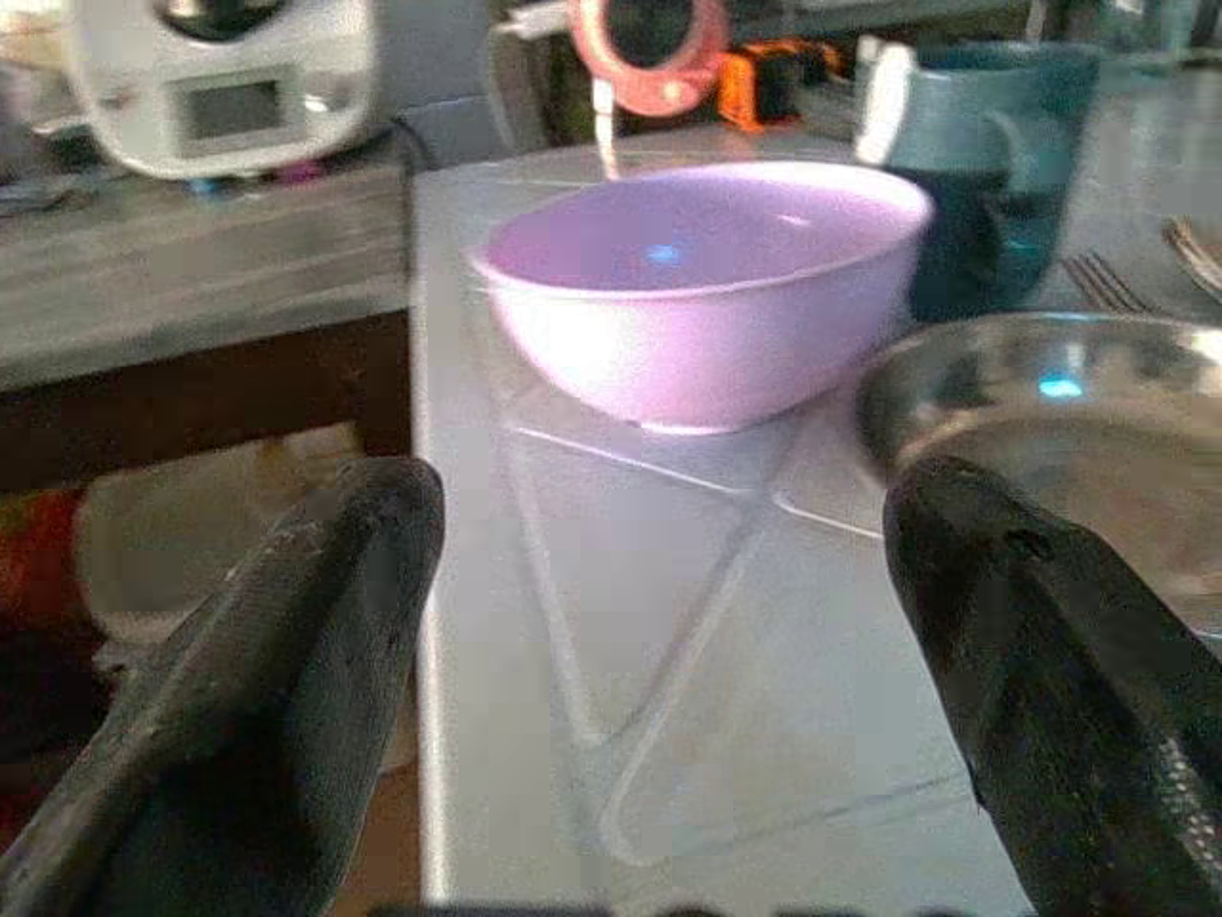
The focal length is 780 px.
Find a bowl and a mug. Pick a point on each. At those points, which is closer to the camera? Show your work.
Bowl: pixel (694, 300), depth: about 18.8 cm
Mug: pixel (978, 123), depth: about 24.4 cm
Compare the depths: 18.8 < 24.4
Answer: bowl
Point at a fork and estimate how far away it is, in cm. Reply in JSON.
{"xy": [1089, 268], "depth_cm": 33.2}
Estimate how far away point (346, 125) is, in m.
0.705
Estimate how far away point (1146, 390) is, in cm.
21.9
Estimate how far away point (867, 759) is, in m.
0.143
